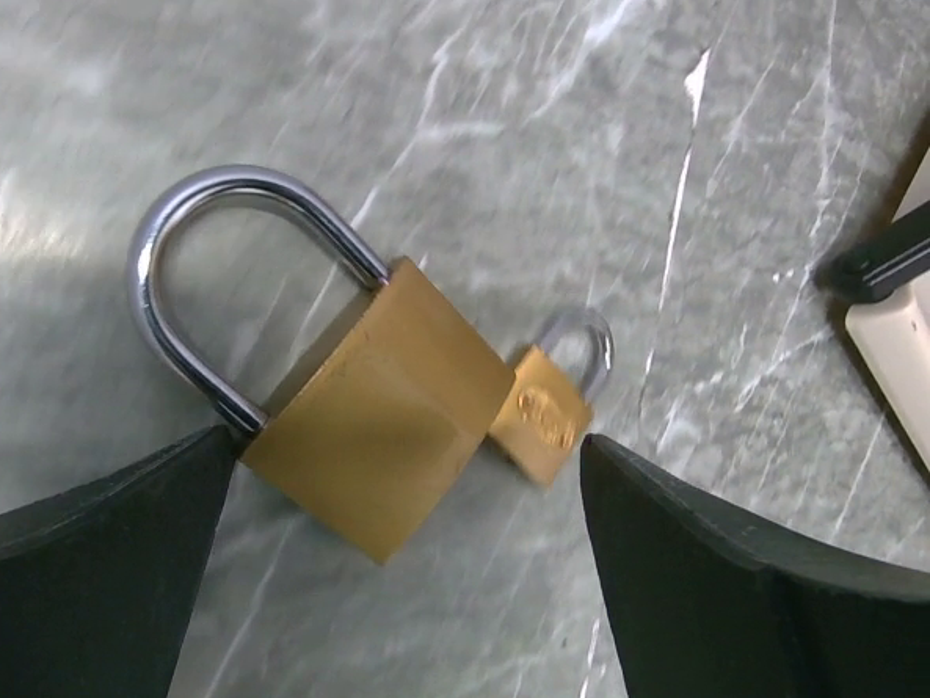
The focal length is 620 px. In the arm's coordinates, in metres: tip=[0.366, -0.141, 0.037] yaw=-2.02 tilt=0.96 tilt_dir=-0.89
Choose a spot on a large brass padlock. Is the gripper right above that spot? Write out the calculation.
Large brass padlock: pixel (374, 425)
Spot straight below the gripper: (389, 441)
Error right in the picture: about -0.004 m
Error up in the picture: about 0.005 m
Picture right, in the arm's axes = (cos(yaw), sin(yaw)) = (cos(-2.02), sin(-2.02)) = (-0.434, -0.901)
Picture up, in the arm's axes = (-sin(yaw), cos(yaw)) = (0.901, -0.434)
Move = error right * picture right + error up * picture up = -0.004 * (-0.434, -0.901) + 0.005 * (0.901, -0.434) = (0.006, 0.001) m
Goal = tip + move = (0.366, -0.141) + (0.006, 0.001) = (0.372, -0.140) m
Distance to move = sqrt(0.006^2 + 0.001^2) = 0.006 m
Lined up (within 0.02 m)? 0.006 < 0.02, so yes
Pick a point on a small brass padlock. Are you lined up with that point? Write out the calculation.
Small brass padlock: pixel (552, 402)
Spot straight below the gripper: (389, 441)
Error right in the picture: about 0.062 m
Error up in the picture: about 0.008 m
Picture right, in the arm's axes = (cos(yaw), sin(yaw)) = (cos(-2.02), sin(-2.02)) = (-0.434, -0.901)
Picture up, in the arm's axes = (-sin(yaw), cos(yaw)) = (0.901, -0.434)
Move = error right * picture right + error up * picture up = 0.062 * (-0.434, -0.901) + 0.008 * (0.901, -0.434) = (-0.020, -0.059) m
Goal = tip + move = (0.366, -0.141) + (-0.020, -0.059) = (0.346, -0.200) m
Distance to move = sqrt((-0.020)^2 + (-0.059)^2) = 0.062 m
Lined up (within 0.02 m)? 0.062 >= 0.02, so no
